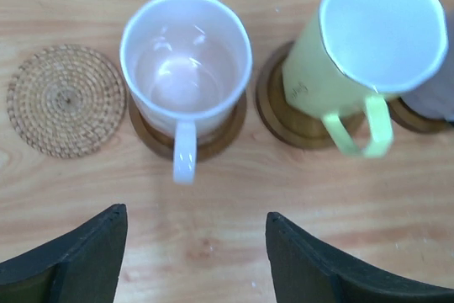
Query: Set the gripper width for the brown coaster seen at (67, 92): how wide is it (inches)?
Result: 4.2 inches
Query: Order the yellow cup seen at (373, 41) and the brown coaster seen at (67, 92) by distance to the camera: which is closest?
Result: the yellow cup
Query: How far does the camera sit from the white cup seen at (187, 61) (inches)?
Result: 11.9 inches
